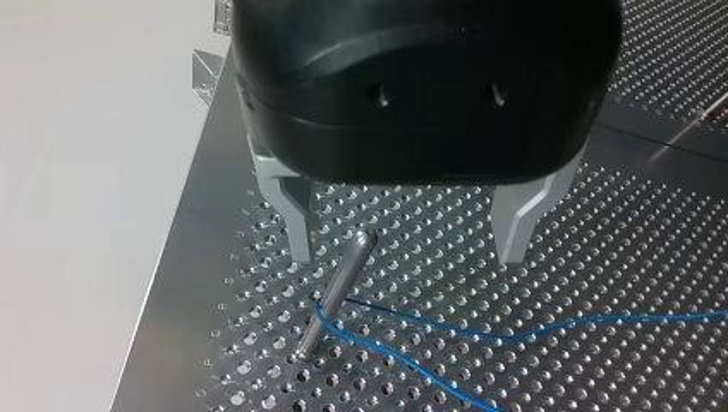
Question: Estimate how far from the lens the plain metal post at (339,287) is. I need it in m.
Answer: 0.270 m

Question: Find the distance between pixel (273,290) and the camera. I need it in m.
Answer: 0.381 m

Question: Tell me the distance between the plain metal post at (339,287) and pixel (273,290). I need it in m.
Answer: 0.125 m

Question: How far back from the lens is pixel (43,146)? I need it in m.
Answer: 0.406 m

Question: How far does the camera sit from pixel (112,393)? I need it in m.
Answer: 0.320 m

Question: How much distance separates the camera from pixel (86,157)? I need it in m.
Answer: 0.410 m

